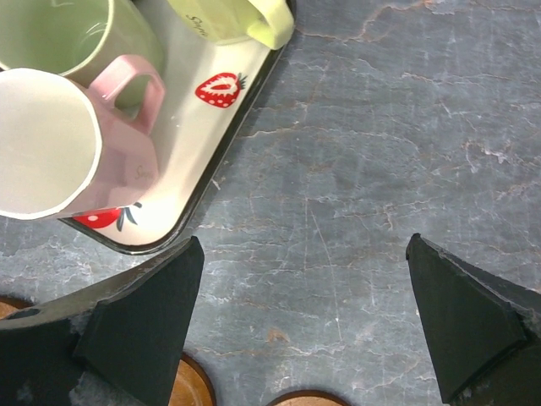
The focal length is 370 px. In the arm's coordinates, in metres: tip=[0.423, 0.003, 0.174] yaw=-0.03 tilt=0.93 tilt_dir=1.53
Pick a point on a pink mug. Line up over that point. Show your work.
Pink mug: at (55, 154)
Spot straight below the gripper: (303, 231)
Gap right in the image ≈ -0.174 m
Gap up in the image ≈ 0.055 m
Image right, in the arm's axes = (cos(yaw), sin(yaw)) = (cos(-0.03), sin(-0.03)) = (1.000, -0.030)
Image up, in the arm's axes = (-sin(yaw), cos(yaw)) = (0.030, 1.000)
Move = gap right × image right + gap up × image up = -0.174 × (1.000, -0.030) + 0.055 × (0.030, 1.000) = (-0.172, 0.060) m
New position = tip + move = (0.423, 0.003) + (-0.172, 0.060) = (0.251, 0.063) m
Distance to move = √((-0.172)² + 0.060²) = 0.182 m
Lined up before moving (within 0.02 m)? 0.182 ≥ 0.02, so no
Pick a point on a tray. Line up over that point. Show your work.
Tray: at (137, 228)
Spot straight below the gripper: (303, 231)
Gap right in the image ≈ -0.139 m
Gap up in the image ≈ 0.002 m
Image right, in the arm's axes = (cos(yaw), sin(yaw)) = (cos(-0.03), sin(-0.03)) = (1.000, -0.030)
Image up, in the arm's axes = (-sin(yaw), cos(yaw)) = (0.030, 1.000)
Move = gap right × image right + gap up × image up = -0.139 × (1.000, -0.030) + 0.002 × (0.030, 1.000) = (-0.139, 0.006) m
New position = tip + move = (0.423, 0.003) + (-0.139, 0.006) = (0.284, 0.009) m
Distance to move = √((-0.139)² + 0.006²) = 0.139 m
Lined up before moving (within 0.02 m)? 0.139 ≥ 0.02, so no
